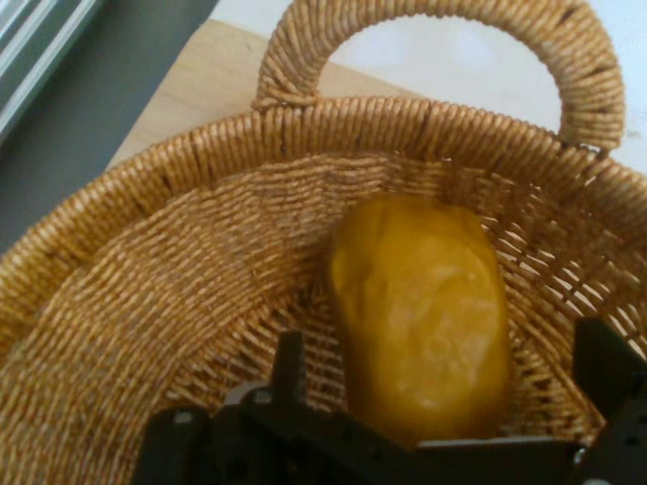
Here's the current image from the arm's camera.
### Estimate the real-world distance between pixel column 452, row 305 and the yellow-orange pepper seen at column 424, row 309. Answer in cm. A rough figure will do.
1 cm

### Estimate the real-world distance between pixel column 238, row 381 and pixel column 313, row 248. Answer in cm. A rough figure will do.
6 cm

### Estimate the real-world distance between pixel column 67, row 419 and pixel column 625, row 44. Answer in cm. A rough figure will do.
28 cm

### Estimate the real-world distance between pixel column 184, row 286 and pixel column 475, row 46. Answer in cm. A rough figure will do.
17 cm

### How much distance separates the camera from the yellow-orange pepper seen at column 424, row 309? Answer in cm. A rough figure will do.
19 cm

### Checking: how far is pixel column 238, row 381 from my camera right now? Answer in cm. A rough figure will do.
24 cm

